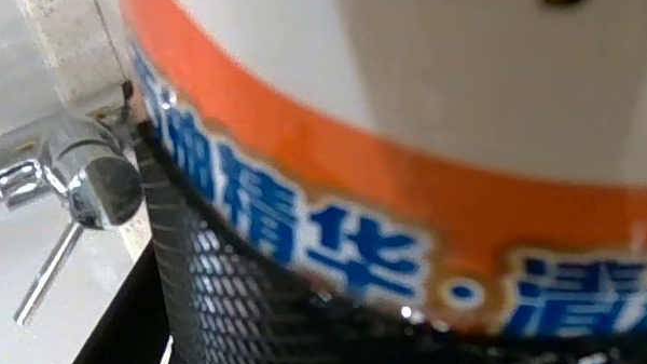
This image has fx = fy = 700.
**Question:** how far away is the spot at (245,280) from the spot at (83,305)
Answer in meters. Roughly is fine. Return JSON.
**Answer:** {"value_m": 0.54}

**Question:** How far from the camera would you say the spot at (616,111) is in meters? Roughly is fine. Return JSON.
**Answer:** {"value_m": 0.04}

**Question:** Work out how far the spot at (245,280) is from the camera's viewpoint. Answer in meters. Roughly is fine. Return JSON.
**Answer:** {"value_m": 0.06}

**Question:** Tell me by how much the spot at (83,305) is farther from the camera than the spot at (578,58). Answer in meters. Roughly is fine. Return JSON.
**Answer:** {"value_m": 0.52}

